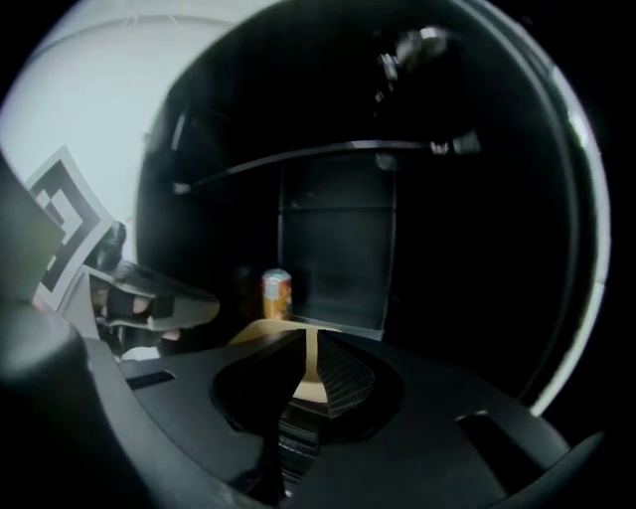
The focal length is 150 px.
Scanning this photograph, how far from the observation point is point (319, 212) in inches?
13.54

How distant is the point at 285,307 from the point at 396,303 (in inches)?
8.95

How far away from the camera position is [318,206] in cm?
34.3

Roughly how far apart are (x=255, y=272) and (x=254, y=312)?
9.2 cm

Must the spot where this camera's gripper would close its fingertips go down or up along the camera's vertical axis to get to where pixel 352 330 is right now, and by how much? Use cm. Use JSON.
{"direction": "down", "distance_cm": 13.3}

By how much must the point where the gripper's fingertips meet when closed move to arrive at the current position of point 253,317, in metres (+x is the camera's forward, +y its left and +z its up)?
(0.206, 0.137, -0.088)

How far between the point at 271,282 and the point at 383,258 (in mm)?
240

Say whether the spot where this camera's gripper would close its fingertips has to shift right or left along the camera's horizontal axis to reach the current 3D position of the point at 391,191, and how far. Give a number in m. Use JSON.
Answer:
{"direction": "right", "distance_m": 0.164}

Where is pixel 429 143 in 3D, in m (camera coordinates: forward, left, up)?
(0.080, -0.084, 0.083)

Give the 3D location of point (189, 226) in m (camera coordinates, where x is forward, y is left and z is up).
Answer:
(0.185, 0.193, 0.044)

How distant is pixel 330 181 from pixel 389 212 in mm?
149

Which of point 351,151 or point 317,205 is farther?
point 317,205

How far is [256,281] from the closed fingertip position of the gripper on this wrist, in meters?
0.25

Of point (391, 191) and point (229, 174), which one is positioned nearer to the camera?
point (229, 174)

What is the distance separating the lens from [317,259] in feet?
1.18

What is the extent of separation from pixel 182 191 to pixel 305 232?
0.26m

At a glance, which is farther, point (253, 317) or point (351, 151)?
point (253, 317)

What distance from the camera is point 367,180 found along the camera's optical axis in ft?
0.98

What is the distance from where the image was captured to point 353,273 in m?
0.34

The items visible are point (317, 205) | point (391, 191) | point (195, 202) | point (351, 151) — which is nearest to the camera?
point (351, 151)

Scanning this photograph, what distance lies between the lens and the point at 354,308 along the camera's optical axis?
345 mm

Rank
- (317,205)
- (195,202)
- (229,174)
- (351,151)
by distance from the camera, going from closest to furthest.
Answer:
(351,151)
(229,174)
(195,202)
(317,205)

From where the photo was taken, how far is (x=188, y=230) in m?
0.18

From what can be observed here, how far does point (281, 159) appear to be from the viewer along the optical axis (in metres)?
0.12

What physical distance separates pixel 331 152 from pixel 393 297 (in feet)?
0.95

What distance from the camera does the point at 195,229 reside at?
195 millimetres

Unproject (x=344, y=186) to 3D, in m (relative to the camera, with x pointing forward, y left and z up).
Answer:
(0.317, -0.061, 0.155)
